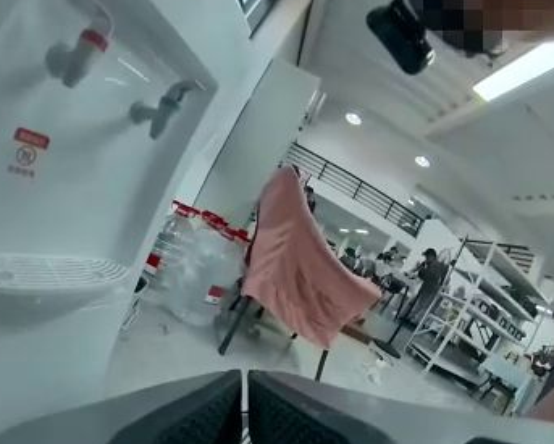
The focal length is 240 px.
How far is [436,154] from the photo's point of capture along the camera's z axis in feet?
10.747

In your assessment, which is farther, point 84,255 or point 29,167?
point 84,255

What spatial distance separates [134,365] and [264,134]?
1669 millimetres

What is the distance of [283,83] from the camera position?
182.3 cm

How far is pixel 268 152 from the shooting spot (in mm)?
1797

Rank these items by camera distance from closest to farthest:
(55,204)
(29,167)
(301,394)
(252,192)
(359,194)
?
(301,394), (29,167), (55,204), (252,192), (359,194)

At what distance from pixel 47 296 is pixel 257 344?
4.092 feet

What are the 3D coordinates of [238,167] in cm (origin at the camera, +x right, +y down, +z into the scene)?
(-27.8, -40.9, 177.1)

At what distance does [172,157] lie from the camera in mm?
309

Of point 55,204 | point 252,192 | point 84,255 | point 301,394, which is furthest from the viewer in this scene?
point 252,192

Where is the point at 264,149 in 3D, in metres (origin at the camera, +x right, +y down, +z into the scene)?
(-0.088, -0.541, 1.794)

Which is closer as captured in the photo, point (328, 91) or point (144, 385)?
point (144, 385)

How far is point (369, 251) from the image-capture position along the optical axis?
13.762 feet

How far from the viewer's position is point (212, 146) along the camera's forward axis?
5.760 ft

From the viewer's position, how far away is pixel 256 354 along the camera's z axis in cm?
113.0

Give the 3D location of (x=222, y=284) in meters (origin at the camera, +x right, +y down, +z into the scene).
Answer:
(-0.255, 0.296, 1.092)

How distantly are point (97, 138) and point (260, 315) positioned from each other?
5.469ft

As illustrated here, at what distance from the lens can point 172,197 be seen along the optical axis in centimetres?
33.4

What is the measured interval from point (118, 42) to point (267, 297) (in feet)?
3.154

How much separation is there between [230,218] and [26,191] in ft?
5.189

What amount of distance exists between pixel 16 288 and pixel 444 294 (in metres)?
3.972

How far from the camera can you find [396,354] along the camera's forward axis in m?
2.526
